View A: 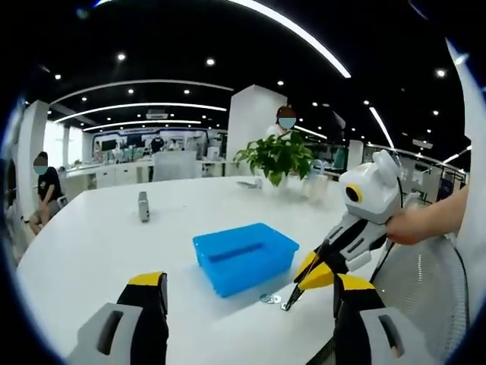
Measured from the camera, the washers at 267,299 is 0.217 metres away.
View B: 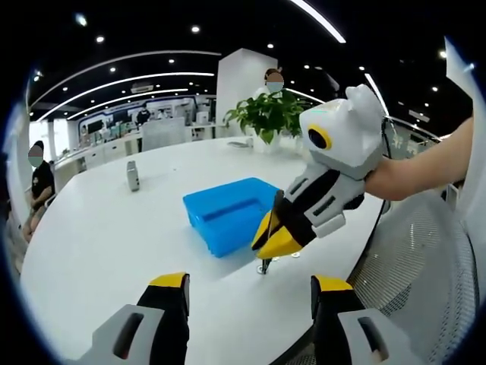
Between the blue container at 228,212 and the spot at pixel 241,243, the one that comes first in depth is the spot at pixel 241,243.
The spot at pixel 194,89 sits 3.658 metres from the camera.
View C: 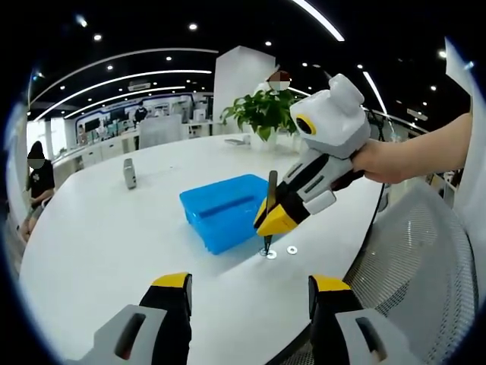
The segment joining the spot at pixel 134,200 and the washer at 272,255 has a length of 0.352 metres.
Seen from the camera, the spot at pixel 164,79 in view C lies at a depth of 3.035 metres.
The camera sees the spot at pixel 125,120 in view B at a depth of 3.041 metres.
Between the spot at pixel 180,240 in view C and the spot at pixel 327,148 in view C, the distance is 0.248 metres.
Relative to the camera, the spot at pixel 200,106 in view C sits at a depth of 4.008 metres.
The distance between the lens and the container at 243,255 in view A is 0.325 metres.
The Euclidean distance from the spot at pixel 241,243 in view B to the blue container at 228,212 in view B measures 0.093 metres.
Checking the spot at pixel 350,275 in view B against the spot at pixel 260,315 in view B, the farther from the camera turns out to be the spot at pixel 350,275 in view B.
